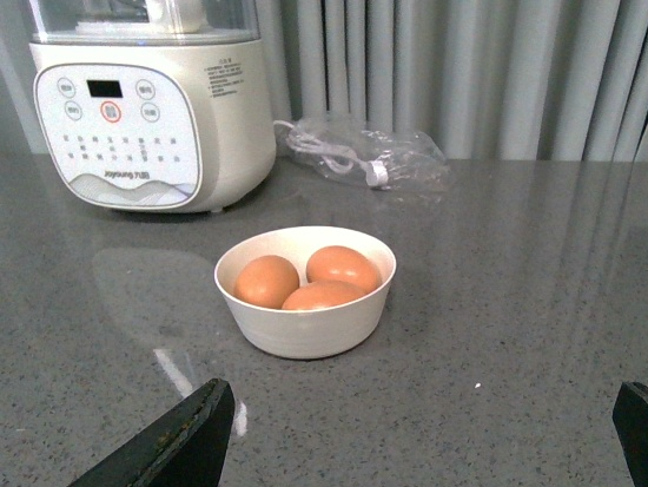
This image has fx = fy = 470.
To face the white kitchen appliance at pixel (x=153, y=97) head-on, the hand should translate 20.6 cm to the left and 1.1 cm up.
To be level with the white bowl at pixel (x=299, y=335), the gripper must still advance 15.0 cm.
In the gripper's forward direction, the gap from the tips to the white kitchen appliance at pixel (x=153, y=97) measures 36.1 cm.
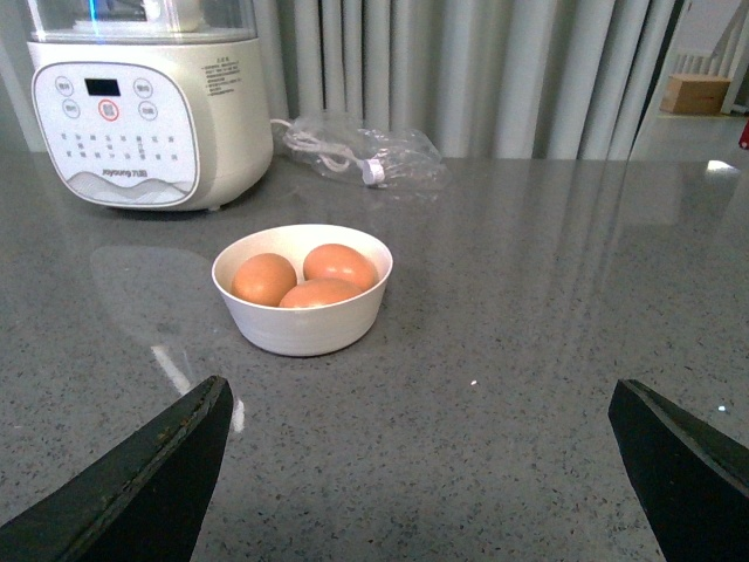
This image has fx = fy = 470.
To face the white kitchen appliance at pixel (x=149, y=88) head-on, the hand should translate 20.7 cm to the left and 1.8 cm up.
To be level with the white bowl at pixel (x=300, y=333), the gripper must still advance 14.9 cm.
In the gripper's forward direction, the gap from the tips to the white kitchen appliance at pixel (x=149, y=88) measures 36.0 cm.
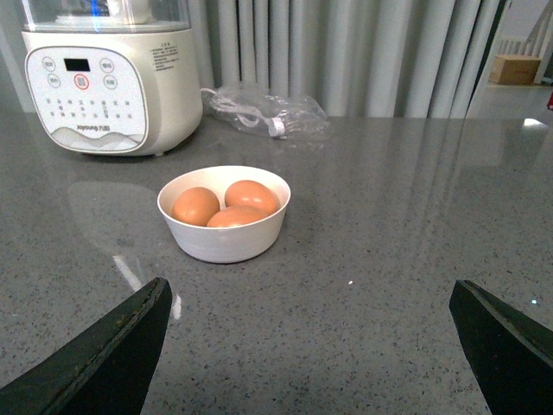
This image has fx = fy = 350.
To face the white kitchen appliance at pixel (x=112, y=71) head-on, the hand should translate 20.6 cm to the left and 1.1 cm up.
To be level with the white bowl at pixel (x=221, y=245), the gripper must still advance 15.0 cm.
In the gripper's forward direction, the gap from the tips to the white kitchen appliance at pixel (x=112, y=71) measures 36.1 cm.
